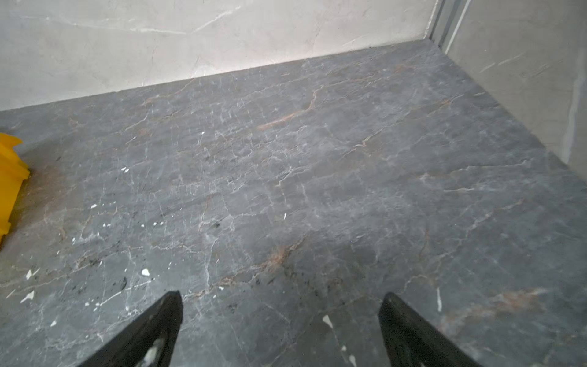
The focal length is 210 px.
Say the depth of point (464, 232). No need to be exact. 17 centimeters
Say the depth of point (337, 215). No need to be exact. 19 centimeters
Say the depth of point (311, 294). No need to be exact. 16 centimeters
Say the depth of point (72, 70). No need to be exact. 41 centimeters
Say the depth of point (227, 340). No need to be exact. 15 centimeters
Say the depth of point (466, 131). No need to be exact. 22 centimeters
